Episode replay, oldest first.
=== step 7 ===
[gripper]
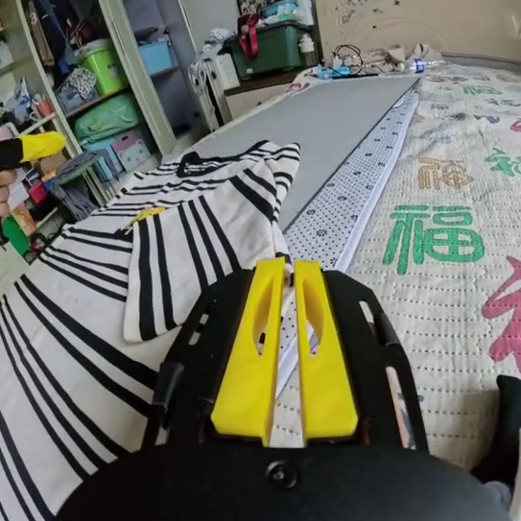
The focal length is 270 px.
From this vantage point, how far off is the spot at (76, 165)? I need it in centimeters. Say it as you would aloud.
one hundred sixty-three centimetres
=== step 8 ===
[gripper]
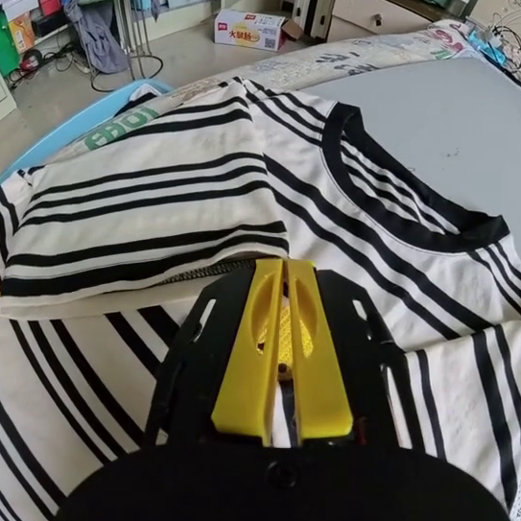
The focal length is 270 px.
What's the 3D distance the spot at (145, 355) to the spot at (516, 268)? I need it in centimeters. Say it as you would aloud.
thirty-eight centimetres
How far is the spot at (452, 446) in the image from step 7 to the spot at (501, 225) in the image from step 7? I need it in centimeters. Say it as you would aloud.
twenty-five centimetres
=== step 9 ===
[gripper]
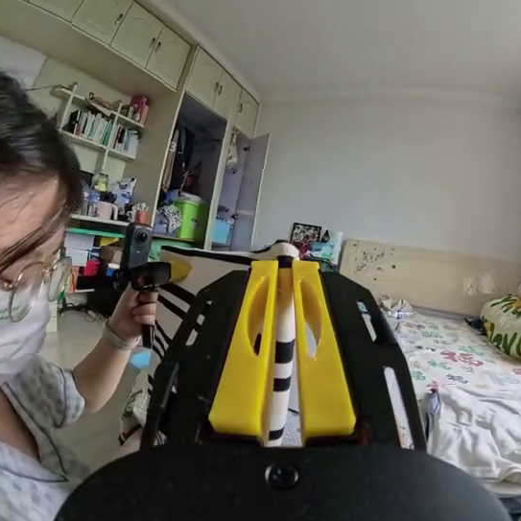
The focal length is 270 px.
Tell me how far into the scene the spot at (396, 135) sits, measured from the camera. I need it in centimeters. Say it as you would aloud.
two hundred ninety-one centimetres
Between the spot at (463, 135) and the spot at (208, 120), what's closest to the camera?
the spot at (463, 135)
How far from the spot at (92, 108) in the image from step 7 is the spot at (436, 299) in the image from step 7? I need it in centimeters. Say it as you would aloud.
two hundred ninety-seven centimetres
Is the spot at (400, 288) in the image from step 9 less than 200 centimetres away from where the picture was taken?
no
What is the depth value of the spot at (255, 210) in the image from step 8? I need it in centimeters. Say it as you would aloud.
twenty-three centimetres
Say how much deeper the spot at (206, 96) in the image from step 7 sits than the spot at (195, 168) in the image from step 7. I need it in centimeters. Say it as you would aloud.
one hundred forty-nine centimetres
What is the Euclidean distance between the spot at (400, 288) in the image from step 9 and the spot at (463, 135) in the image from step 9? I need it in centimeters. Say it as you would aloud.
two hundred four centimetres
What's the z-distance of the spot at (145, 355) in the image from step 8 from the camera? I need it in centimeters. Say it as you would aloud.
eighteen centimetres
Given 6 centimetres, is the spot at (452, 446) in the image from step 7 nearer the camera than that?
no
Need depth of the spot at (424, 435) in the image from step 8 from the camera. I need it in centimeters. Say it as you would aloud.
sixteen centimetres
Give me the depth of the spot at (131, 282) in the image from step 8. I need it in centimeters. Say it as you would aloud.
twenty centimetres
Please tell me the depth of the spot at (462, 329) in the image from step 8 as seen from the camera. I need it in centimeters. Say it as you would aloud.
twenty centimetres
